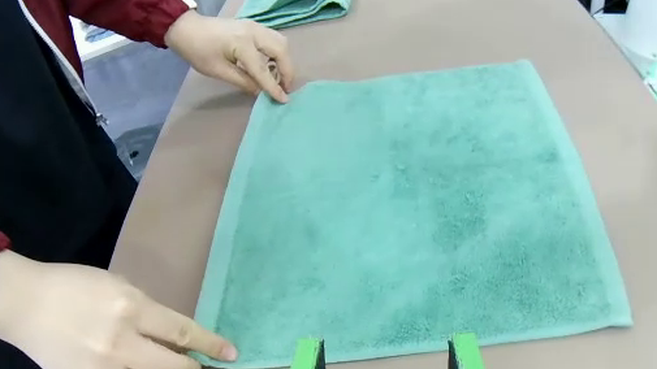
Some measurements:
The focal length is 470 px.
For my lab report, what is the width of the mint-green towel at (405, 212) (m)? About 0.345 metres
